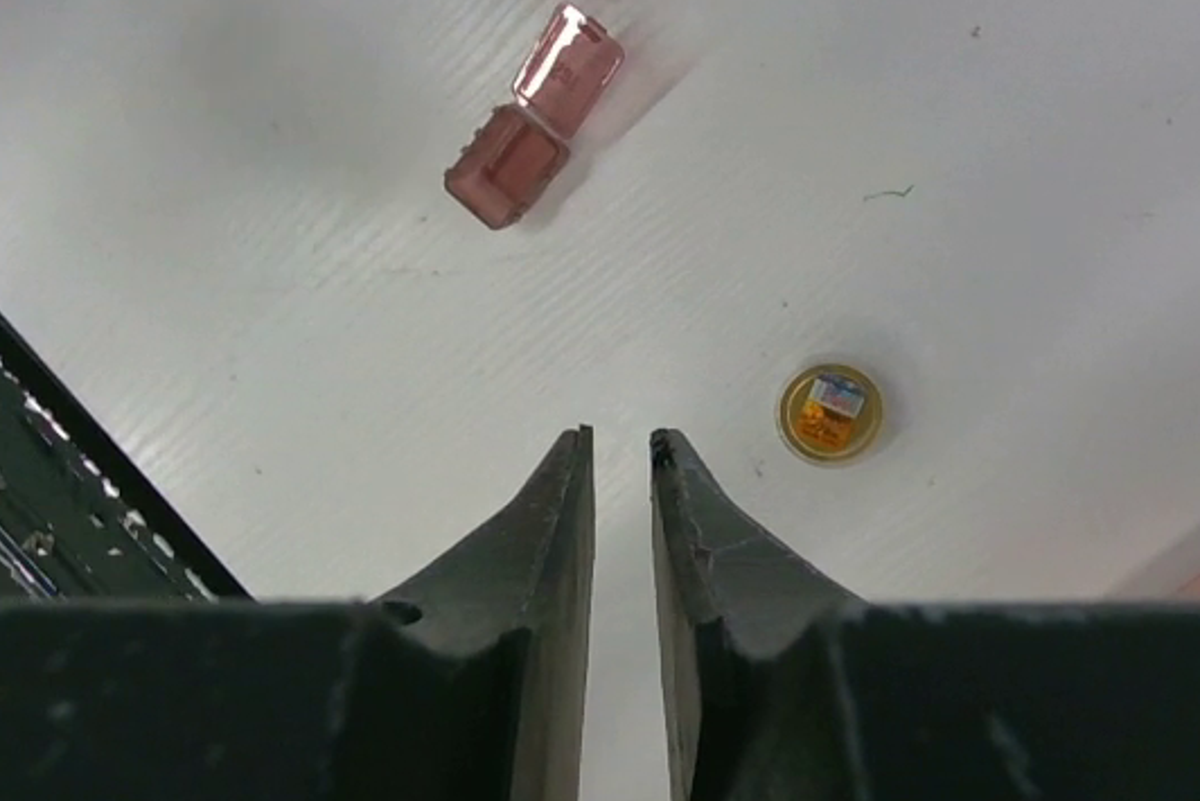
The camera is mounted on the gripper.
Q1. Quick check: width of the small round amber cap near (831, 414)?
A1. 3.6 centimeters wide.

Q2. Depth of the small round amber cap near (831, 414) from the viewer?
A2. I'd estimate 30.8 centimeters.

